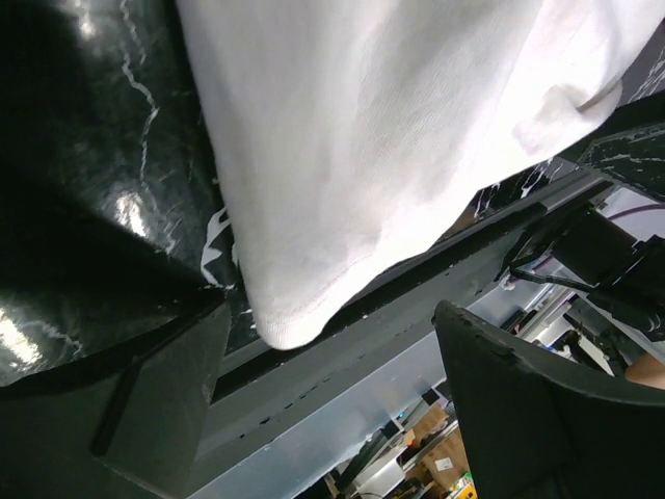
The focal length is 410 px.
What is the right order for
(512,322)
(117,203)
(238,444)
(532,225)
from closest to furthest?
(117,203) → (238,444) → (532,225) → (512,322)

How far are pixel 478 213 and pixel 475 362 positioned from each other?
169 mm

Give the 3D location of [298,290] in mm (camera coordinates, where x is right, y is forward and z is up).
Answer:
(-12, 137, -13)

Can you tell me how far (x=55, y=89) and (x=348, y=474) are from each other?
937 millimetres

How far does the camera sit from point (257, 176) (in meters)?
0.096

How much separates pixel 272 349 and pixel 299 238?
111 millimetres

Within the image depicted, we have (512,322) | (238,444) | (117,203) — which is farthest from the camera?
(512,322)

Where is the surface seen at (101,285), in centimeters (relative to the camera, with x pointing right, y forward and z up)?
(-6.3, 10.9, -0.9)

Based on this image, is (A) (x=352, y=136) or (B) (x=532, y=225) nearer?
(A) (x=352, y=136)

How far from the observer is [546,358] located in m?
0.090

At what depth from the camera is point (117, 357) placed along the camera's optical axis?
3.45 inches

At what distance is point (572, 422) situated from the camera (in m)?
0.069

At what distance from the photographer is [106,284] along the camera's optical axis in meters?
0.110

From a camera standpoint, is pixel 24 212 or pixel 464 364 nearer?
pixel 24 212

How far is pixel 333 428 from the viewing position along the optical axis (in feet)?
1.445

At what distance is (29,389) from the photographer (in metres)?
0.063

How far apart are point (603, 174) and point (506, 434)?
0.146 m

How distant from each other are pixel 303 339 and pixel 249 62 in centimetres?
10.6

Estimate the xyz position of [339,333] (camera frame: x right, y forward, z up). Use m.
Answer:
(0.003, 0.248, -0.049)

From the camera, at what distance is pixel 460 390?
123mm

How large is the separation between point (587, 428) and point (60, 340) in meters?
0.128

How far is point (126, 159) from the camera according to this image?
0.292 feet
